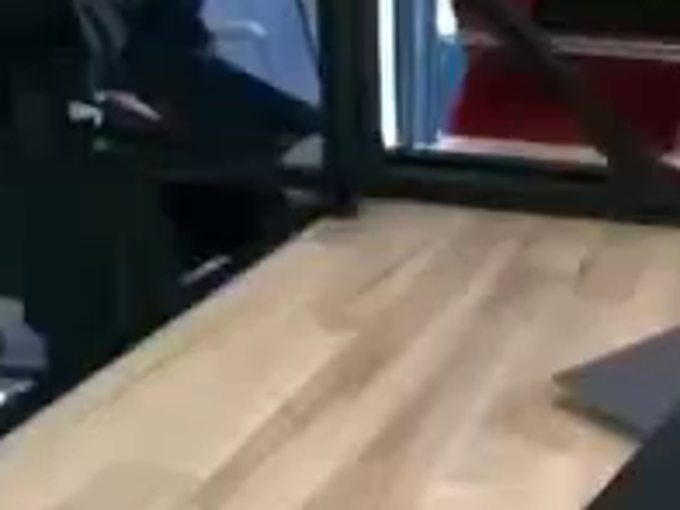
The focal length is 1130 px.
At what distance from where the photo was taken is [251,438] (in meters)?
0.510

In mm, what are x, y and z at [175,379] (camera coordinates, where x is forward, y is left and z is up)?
(576, 73, -60)

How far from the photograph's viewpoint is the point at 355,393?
548mm

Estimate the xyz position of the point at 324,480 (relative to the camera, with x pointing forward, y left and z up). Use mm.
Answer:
(473, 4, -91)

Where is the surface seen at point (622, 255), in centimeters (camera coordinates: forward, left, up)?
(71.2, -18.3, 0.0)

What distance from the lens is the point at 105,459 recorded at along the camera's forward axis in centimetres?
50.4

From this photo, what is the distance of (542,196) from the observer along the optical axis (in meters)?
0.813

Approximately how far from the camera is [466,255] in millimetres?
728

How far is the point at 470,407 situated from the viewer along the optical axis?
0.522 metres

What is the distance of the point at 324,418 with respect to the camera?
526 mm

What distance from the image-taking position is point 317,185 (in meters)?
0.872

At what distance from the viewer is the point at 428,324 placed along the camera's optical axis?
0.623m
